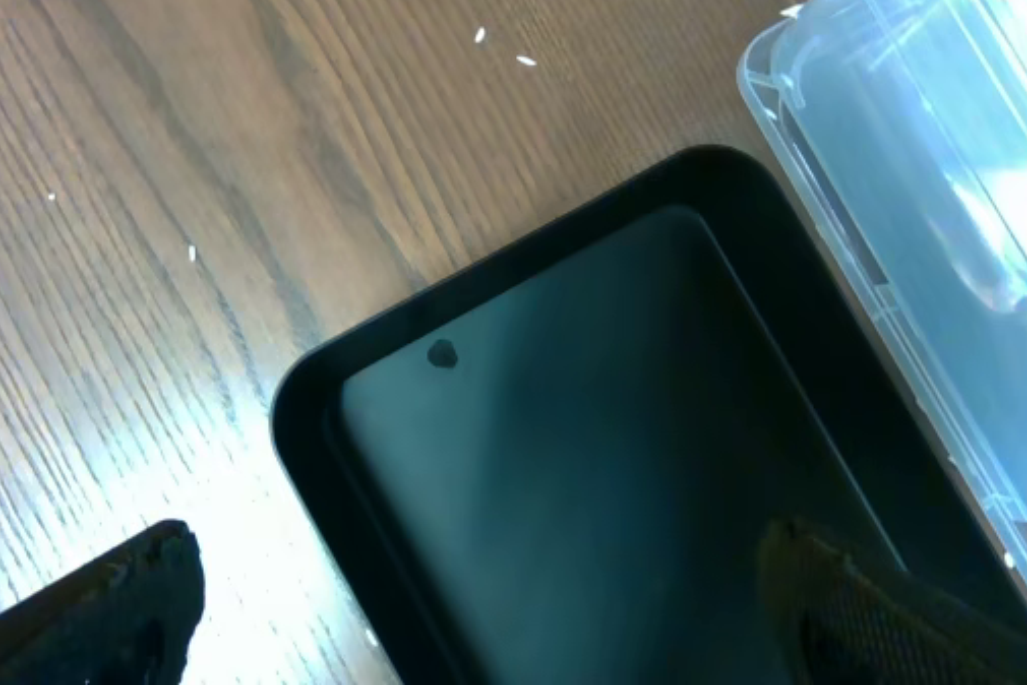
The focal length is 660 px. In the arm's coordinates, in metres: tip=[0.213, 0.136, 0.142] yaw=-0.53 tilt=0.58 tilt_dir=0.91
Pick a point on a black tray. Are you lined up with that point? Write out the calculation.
Black tray: pixel (556, 433)
Going straight down, the gripper lands at: (438, 458)
Error right in the picture ≈ 0.045 m
Error up in the picture ≈ 0.010 m
Picture right, in the arm's axes = (cos(yaw), sin(yaw)) = (cos(-0.53), sin(-0.53)) = (0.863, -0.506)
Picture up, in the arm's axes = (-sin(yaw), cos(yaw)) = (0.506, 0.863)
Move = error right · picture right + error up · picture up = 0.045 · (0.863, -0.506) + 0.010 · (0.506, 0.863) = (0.044, -0.014) m
New position = tip + move = (0.213, 0.136) + (0.044, -0.014) = (0.257, 0.122) m
Length of the move = √(0.044² + (-0.014)²) = 0.046 m
Lined up (within 0.02 m)? 0.046 ≥ 0.02, so no
